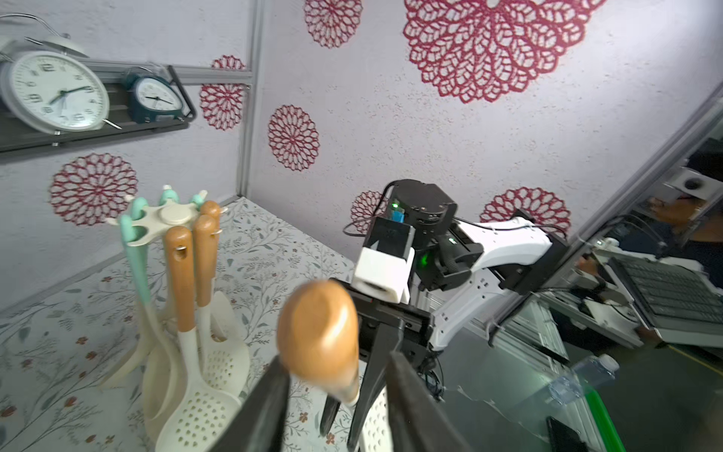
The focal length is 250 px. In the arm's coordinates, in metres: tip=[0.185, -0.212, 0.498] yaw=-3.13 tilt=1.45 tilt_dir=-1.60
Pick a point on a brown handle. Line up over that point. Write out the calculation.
Brown handle: at (179, 239)
Going straight down, the gripper lands: below the image
Gap right in the image ~ -0.129 m
Gap up in the image ~ 0.132 m
Image right, in the arm's axes = (cos(yaw), sin(yaw)) = (cos(-3.13), sin(-3.13)) = (-1.000, -0.012)
Image up, in the arm's axes = (-sin(yaw), cos(yaw)) = (0.012, -1.000)
Move = gap right * image right + gap up * image up = -0.129 * (-1.000, -0.012) + 0.132 * (0.012, -1.000) = (0.131, -0.130) m
New position = tip + move = (0.185, -0.212) + (0.131, -0.130) = (0.316, -0.342) m
Length of the move = sqrt(0.131**2 + (-0.130)**2) = 0.185 m
Already lined up (within 0.02 m)? 0.185 >= 0.02, so no
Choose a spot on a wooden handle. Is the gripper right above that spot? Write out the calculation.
Wooden handle: at (207, 225)
Going straight down, the gripper lands: below the image
Gap right in the image ~ -0.114 m
Gap up in the image ~ 0.153 m
Image right, in the arm's axes = (cos(yaw), sin(yaw)) = (cos(-3.13), sin(-3.13)) = (-1.000, -0.012)
Image up, in the arm's axes = (-sin(yaw), cos(yaw)) = (0.012, -1.000)
Move = gap right * image right + gap up * image up = -0.114 * (-1.000, -0.012) + 0.153 * (0.012, -1.000) = (0.116, -0.152) m
New position = tip + move = (0.185, -0.212) + (0.116, -0.152) = (0.301, -0.364) m
Length of the move = sqrt(0.116**2 + (-0.152)**2) = 0.191 m
Lined up (within 0.02 m)? 0.191 >= 0.02, so no
